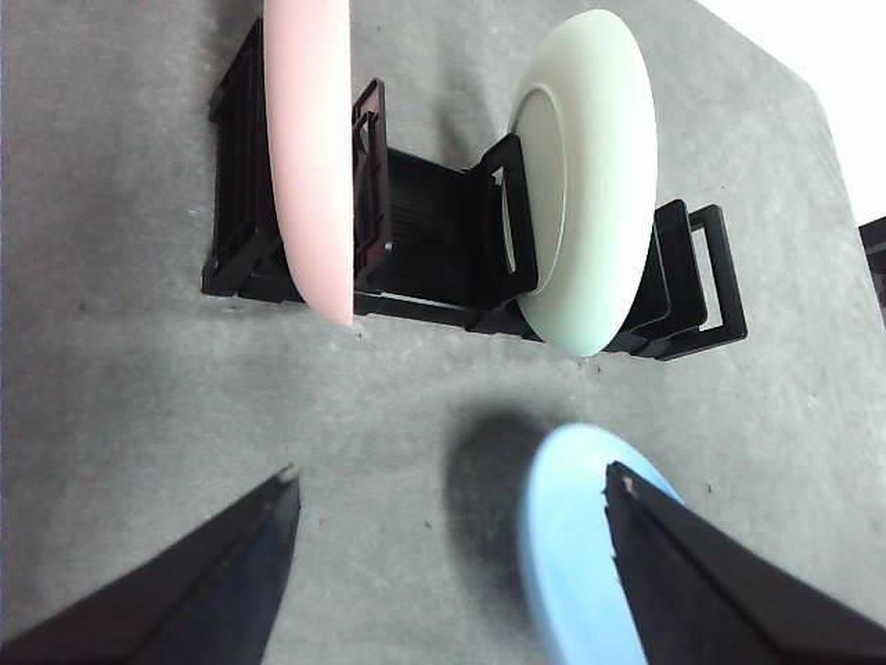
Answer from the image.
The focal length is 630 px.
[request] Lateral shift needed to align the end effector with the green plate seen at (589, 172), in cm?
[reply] 6.4 cm right to line up with the green plate seen at (589, 172).
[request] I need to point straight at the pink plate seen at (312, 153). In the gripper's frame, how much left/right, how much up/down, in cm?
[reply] Aligning the claw with the pink plate seen at (312, 153) in the end effector's frame takes 5.0 cm left and 5.3 cm up.
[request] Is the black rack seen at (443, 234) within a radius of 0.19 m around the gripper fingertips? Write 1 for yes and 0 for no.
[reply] 0
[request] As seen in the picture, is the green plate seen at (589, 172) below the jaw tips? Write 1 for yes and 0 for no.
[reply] 0.
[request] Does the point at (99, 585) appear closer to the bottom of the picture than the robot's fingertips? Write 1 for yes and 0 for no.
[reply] 1.
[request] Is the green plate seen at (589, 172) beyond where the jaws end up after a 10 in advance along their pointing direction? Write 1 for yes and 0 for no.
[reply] 0
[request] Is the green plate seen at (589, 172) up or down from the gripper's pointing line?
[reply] To aim directly at the green plate seen at (589, 172), the end effector must shift, in its own frame, up.
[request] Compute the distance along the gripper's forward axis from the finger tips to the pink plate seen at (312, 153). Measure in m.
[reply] Approx. 0.120 m.
